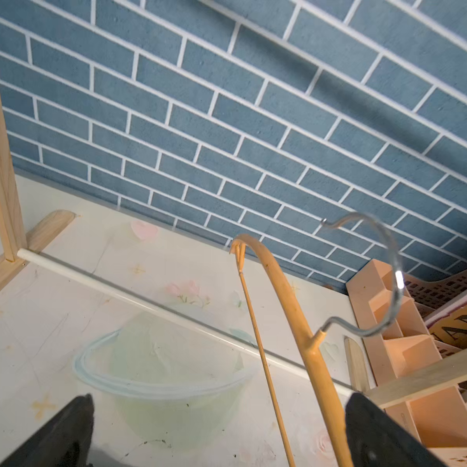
Question: Tell the distance of the fingers tips to the thin bottom bar seen at <43, 261>. Answer in inches.
Answer: 15.1 inches

